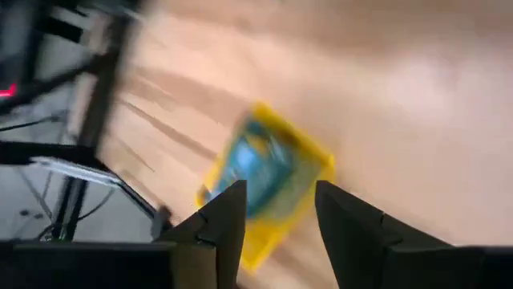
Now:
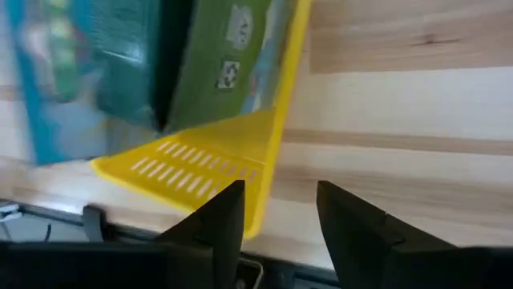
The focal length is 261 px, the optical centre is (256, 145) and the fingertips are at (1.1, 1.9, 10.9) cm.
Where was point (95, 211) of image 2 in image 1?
[166, 212]
